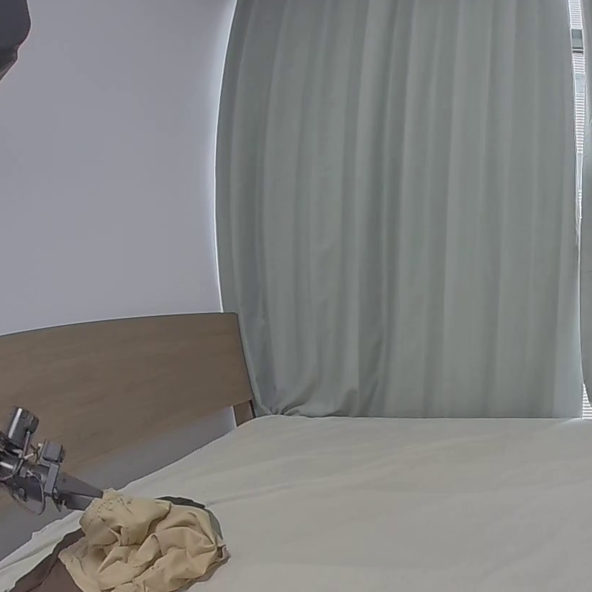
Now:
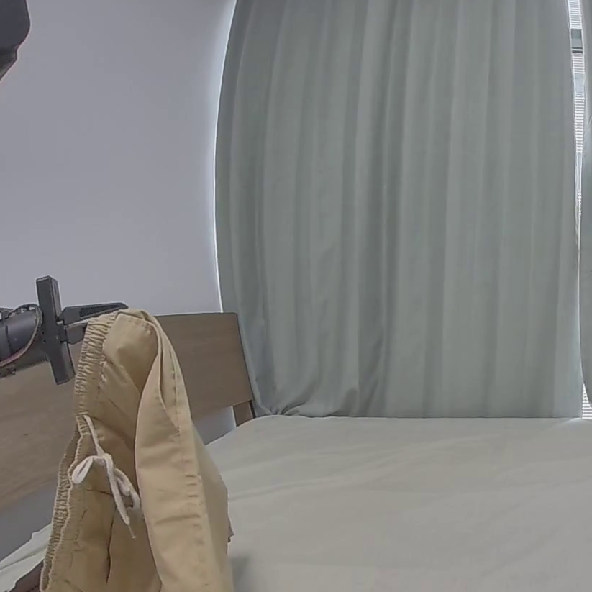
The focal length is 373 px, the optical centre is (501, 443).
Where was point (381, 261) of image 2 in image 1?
[381, 261]
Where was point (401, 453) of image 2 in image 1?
[401, 453]
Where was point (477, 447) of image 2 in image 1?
[477, 447]
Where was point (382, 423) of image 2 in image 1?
[382, 423]
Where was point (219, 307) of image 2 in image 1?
[219, 307]
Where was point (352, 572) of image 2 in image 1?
[352, 572]
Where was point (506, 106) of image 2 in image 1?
[506, 106]
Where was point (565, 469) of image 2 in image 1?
[565, 469]
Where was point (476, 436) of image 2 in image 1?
[476, 437]
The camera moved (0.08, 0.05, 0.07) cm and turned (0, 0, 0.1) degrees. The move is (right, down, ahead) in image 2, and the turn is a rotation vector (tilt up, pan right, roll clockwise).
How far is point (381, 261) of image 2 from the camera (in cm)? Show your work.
In image 1: (381, 261)
Lens distortion: too large to triangulate
Estimated depth ≈ 131.9 cm
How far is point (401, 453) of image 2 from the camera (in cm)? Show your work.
In image 1: (401, 453)
Lens distortion: small
Corrected for the turn = (401, 453) rotated by (0, 0, -0.1) degrees = (401, 453)
Parallax in x = 401 − 401 = 0 px, too small to triangulate
Estimated depth ≈ 106.4 cm
